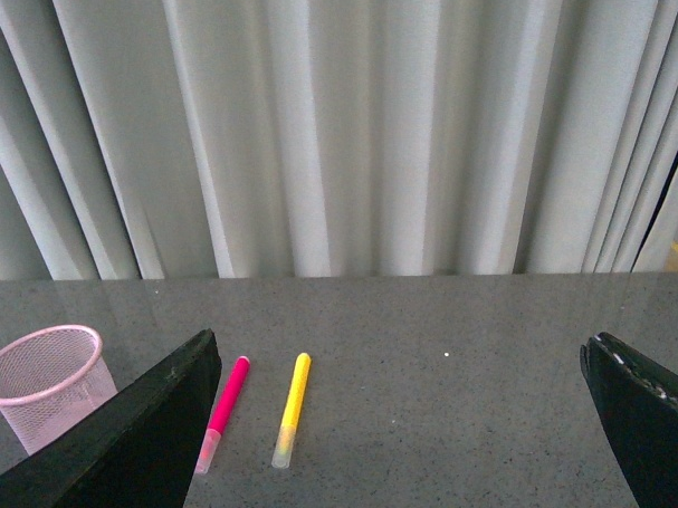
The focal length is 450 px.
**What is the fingertip distance to the pink pen at 219,419?**
about 37.9 cm

